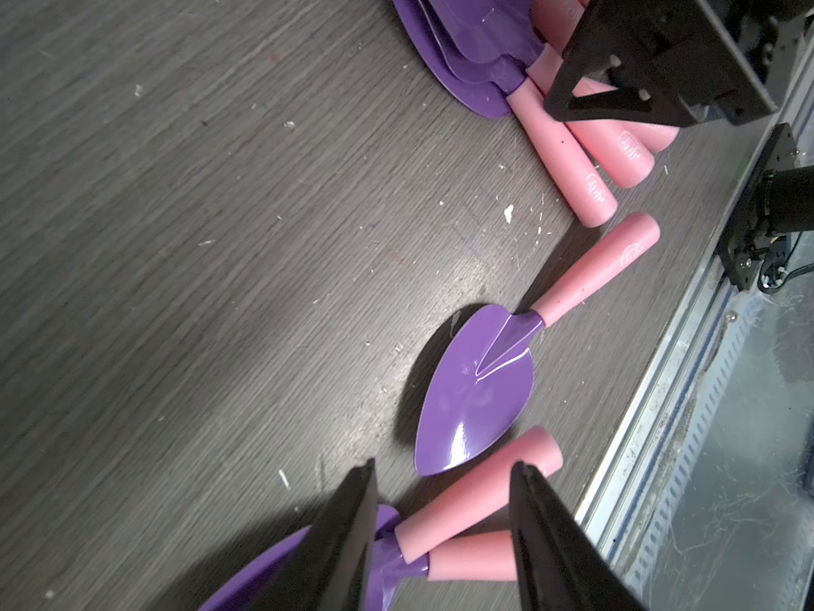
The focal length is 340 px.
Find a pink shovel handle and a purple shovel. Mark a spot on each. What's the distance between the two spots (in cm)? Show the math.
Pink shovel handle: pixel (633, 235), depth ≈ 22.6 cm
Purple shovel: pixel (480, 388), depth ≈ 20.9 cm
Offset in the image plane ≈ 13.7 cm
Depth offset = 22.6 − 20.9 = 1.7 cm
Total distance = √(offset in the image plane² + depth offset²) = √(13.7² + 1.7²) = 13.8 cm
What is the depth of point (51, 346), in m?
0.121
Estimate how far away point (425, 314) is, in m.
0.194
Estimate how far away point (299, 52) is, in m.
0.157
